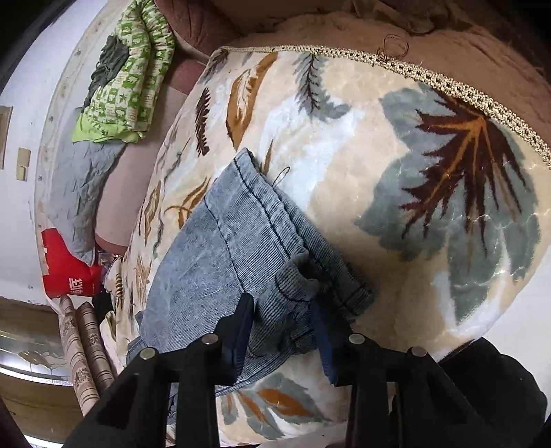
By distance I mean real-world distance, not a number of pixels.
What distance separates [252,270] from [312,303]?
5.6 centimetres

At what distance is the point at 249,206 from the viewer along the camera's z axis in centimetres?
16.5

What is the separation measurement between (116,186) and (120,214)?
11.0 cm

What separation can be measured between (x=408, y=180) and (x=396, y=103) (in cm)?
5.8

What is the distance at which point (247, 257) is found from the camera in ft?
0.502

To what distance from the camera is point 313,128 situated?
144 mm

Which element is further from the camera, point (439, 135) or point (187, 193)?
point (187, 193)

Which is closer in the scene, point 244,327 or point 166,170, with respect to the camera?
point 244,327

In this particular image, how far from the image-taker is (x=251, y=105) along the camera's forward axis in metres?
0.211

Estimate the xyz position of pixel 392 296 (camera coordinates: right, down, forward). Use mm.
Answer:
(59, 28, 97)

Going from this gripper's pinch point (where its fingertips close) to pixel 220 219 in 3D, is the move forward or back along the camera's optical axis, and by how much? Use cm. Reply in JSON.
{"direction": "forward", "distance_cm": 5.7}

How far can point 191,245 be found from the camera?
21.1cm

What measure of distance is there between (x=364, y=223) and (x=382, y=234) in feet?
0.041

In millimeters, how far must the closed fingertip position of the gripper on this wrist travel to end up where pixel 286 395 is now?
84

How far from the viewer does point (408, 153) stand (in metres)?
0.096

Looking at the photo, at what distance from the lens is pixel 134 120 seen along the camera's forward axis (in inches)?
15.16

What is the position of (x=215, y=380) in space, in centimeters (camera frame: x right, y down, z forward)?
(-2.4, 5.2, 6.5)

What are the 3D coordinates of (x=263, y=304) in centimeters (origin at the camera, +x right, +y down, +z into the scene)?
(-0.9, 3.5, 11.8)

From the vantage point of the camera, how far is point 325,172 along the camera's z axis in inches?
5.21

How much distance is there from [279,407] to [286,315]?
0.335 ft

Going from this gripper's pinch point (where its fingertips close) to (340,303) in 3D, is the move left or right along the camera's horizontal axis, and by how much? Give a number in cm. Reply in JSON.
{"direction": "right", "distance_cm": 3.2}

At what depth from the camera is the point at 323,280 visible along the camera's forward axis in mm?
114

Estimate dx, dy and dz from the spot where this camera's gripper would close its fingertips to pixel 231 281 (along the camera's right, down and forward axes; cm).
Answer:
(-3.9, -0.6, 3.3)

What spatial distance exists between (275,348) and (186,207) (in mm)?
198

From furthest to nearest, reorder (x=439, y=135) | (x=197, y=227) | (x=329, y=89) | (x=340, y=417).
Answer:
(x=197, y=227)
(x=329, y=89)
(x=340, y=417)
(x=439, y=135)

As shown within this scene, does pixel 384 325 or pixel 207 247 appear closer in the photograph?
pixel 384 325

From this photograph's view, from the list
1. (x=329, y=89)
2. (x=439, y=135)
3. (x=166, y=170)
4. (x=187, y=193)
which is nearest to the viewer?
(x=439, y=135)
